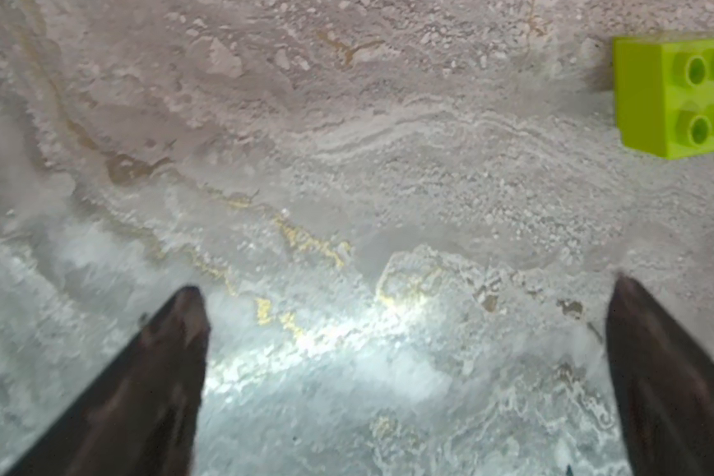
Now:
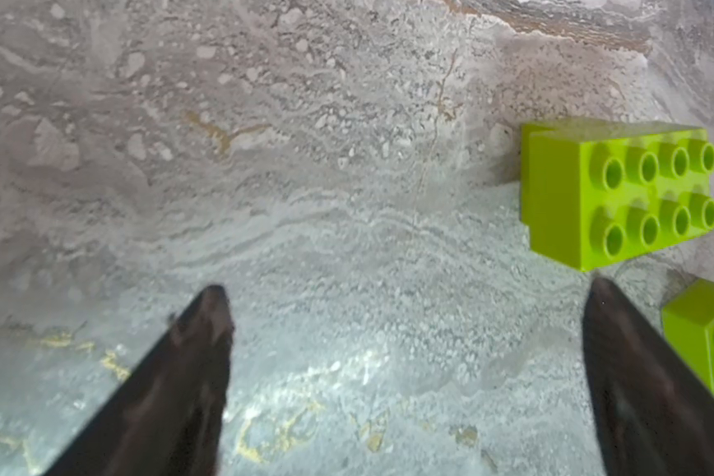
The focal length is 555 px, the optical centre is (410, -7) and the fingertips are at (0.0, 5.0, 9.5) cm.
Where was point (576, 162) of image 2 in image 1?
[658, 62]
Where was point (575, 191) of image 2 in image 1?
[659, 89]
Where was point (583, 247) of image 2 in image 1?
[668, 138]
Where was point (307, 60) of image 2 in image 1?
out of view
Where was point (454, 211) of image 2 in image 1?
[550, 116]
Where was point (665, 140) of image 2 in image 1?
out of view
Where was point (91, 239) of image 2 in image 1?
[256, 129]
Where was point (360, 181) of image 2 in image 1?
[463, 88]
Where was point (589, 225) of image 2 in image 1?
[674, 119]
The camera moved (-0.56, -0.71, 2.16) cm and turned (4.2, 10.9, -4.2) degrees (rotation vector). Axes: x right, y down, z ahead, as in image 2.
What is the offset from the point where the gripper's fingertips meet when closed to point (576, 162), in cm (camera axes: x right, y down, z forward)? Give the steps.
Match in image 1: (658, 62)
Lens distortion: small, but non-square pixels can throw off triangulation
Estimated depth: about 14.8 cm
Right of the camera: about 4.4 cm
Down from the camera: about 4.2 cm
From the fingertips = (right, down, depth) - fingertips = (4.4, 4.2, 14.8) - (0.0, 5.0, 9.5) = (4.4, -0.8, 5.3) cm
Between the fingers? no
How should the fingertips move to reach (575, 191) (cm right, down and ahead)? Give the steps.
Match in image 1: (659, 89)
Lens distortion: small, but non-square pixels can throw off triangulation
Estimated depth: about 14.9 cm
Right of the camera: about 4.4 cm
Down from the camera: about 5.0 cm
From the fingertips = (right, down, depth) - fingertips = (4.4, 5.0, 14.9) - (0.0, 5.0, 9.5) = (4.4, 0.0, 5.4) cm
Between the fingers? no
